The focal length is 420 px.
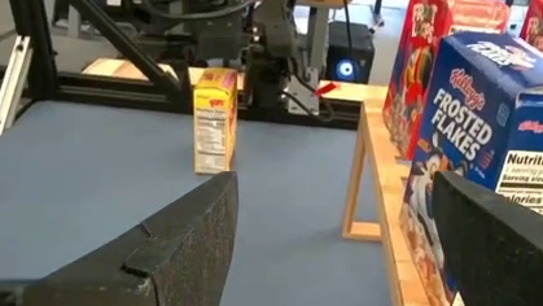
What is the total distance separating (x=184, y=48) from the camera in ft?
1.543

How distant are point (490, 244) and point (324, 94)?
671 mm

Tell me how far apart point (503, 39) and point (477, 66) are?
0.034 m

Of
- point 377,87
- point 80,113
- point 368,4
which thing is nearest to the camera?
point 80,113

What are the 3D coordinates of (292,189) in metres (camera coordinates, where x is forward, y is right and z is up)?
(0.552, 0.028, -0.047)

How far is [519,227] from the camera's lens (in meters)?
0.070

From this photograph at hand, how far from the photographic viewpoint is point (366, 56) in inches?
80.88

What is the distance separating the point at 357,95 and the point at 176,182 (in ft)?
1.225

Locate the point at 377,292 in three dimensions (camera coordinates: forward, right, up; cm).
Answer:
(42.5, 10.8, -13.9)

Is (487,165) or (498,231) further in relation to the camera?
(487,165)

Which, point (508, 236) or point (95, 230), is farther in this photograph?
point (95, 230)

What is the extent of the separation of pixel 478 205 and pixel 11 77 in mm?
707

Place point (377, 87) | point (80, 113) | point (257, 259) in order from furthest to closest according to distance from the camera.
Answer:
point (377, 87)
point (80, 113)
point (257, 259)

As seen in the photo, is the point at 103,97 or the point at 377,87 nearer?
the point at 103,97

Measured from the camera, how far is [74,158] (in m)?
0.583

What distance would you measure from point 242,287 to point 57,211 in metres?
0.236

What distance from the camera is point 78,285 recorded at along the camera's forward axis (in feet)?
0.149

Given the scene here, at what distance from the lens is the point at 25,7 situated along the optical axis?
0.617 metres

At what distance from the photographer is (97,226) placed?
1.589ft

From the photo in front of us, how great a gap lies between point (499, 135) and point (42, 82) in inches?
27.96

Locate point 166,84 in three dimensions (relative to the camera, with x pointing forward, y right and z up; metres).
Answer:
(0.679, -0.166, 0.109)

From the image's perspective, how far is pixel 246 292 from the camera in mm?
421

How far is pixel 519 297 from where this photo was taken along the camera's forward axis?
7.0 centimetres
